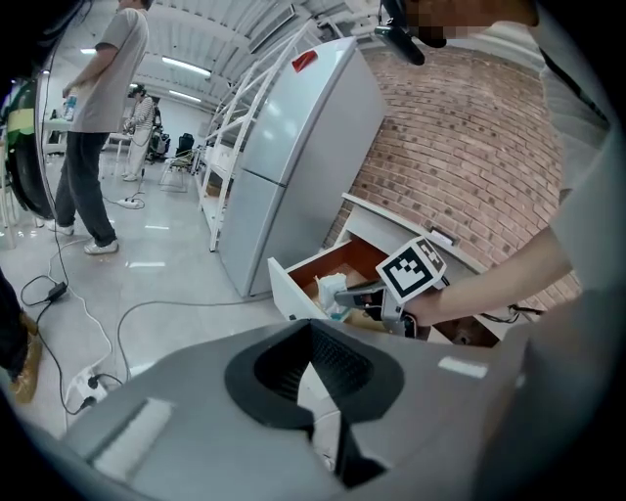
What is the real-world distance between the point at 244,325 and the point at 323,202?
0.792 metres

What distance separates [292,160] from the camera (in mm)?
541

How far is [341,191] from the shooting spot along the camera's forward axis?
890mm

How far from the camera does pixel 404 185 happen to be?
772mm

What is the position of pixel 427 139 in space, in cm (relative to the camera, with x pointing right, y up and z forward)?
(71.8, 68.0, 64.3)

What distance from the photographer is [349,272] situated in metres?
0.495

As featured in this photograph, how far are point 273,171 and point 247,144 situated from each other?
42.0 centimetres

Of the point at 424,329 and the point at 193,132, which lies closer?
the point at 424,329

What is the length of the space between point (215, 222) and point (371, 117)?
1.260 metres

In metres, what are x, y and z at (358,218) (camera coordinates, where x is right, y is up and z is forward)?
(0.135, 0.089, 0.412)

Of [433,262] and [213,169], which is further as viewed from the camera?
[213,169]

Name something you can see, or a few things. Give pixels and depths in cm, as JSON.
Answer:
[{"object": "wrapper", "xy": [331, 291], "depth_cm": 28.9}, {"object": "drawer", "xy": [336, 263], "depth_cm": 48.3}, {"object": "grey fridge", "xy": [292, 147], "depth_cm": 50.7}]

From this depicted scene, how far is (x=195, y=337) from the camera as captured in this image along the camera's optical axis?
0.486m

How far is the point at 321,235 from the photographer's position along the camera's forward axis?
1.009m

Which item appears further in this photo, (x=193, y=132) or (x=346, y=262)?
(x=193, y=132)

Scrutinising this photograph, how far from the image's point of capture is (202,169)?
2022 mm

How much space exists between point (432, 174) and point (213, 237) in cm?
153.7

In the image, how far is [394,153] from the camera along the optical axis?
790 mm
